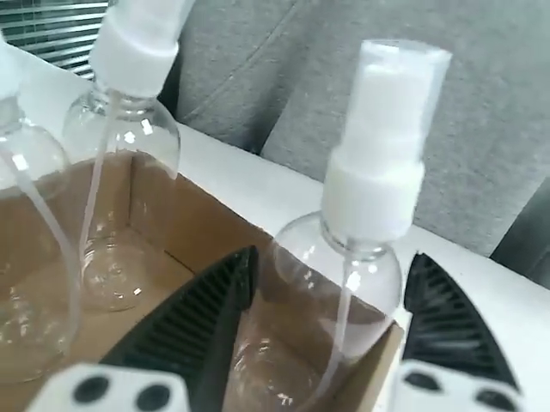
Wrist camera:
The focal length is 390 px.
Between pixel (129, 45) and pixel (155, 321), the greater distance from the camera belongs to pixel (129, 45).
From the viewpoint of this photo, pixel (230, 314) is 11.6 cm away.
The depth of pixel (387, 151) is 9.5 cm.
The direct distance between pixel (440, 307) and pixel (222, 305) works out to 6.0 cm.
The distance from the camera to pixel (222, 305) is 11.4 cm.
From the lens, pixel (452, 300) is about 10.5 cm away.
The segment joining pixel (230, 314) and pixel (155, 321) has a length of 2.4 cm.
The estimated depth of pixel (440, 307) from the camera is 10.3 cm.
